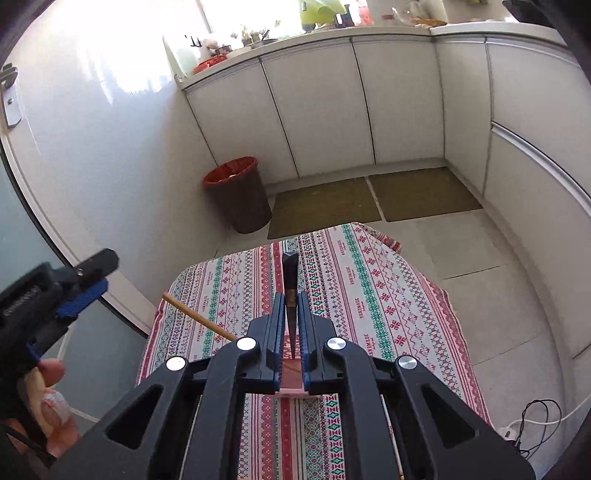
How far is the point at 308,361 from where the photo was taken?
7.0 cm

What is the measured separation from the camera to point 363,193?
41.17 inches

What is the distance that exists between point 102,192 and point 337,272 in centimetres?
64.0

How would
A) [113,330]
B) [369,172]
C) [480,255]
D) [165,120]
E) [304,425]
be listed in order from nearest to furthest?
[304,425], [113,330], [480,255], [165,120], [369,172]

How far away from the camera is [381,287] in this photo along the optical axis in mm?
377

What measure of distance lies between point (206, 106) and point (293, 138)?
1.504 ft

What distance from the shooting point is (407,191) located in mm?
959

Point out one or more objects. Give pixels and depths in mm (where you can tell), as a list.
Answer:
- cable [542, 423]
- black chopstick [290, 291]: 116 mm
- pink holder [293, 389]: 207 mm
- wooden chopstick [199, 317]

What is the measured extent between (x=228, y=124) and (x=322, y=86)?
47.5 cm

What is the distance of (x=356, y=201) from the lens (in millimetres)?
1011

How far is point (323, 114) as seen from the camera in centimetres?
90.4

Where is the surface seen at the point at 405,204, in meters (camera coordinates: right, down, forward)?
(0.499, -0.172, 0.901)

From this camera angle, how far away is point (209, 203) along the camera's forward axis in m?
1.03

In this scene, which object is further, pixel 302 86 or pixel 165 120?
pixel 302 86

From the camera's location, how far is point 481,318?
45.9 centimetres

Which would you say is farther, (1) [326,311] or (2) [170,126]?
(2) [170,126]

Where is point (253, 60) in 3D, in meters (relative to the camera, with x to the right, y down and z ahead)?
(-0.165, -0.789, 0.736)

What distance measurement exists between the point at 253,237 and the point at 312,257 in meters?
0.62
